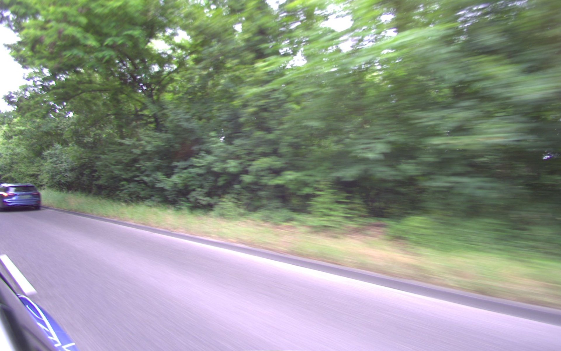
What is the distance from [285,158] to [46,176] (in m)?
21.4

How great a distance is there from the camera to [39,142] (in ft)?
91.0

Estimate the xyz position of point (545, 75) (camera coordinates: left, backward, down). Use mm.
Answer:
(-3889, -4213, -1391)

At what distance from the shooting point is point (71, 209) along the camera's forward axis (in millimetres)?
14581

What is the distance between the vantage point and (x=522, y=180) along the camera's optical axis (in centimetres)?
553

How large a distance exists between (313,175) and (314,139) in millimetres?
2952

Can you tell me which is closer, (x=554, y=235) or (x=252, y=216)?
(x=554, y=235)

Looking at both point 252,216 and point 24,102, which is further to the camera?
point 24,102

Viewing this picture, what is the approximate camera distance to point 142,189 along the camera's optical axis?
1277cm

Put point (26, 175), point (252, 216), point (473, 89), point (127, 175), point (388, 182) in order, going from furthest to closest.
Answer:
point (26, 175), point (127, 175), point (252, 216), point (388, 182), point (473, 89)

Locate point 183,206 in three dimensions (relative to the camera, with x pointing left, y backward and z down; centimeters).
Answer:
(366, -1146, 122)

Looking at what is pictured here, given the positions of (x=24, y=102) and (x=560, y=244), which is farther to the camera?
(x=24, y=102)

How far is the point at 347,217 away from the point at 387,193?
1.14m

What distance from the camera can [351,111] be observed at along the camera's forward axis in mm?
7346

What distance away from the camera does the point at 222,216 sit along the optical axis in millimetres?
9745

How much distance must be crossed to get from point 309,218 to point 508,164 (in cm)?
448

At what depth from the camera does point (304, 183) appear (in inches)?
324

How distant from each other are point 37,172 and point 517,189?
3285 cm

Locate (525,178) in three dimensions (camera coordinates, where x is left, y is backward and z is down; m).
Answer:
(-4.86, -5.67, 0.07)

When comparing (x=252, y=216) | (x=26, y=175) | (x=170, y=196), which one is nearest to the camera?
(x=252, y=216)

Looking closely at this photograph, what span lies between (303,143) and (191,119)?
3967 millimetres

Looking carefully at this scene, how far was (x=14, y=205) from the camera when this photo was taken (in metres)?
13.7

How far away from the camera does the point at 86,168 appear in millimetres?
20164
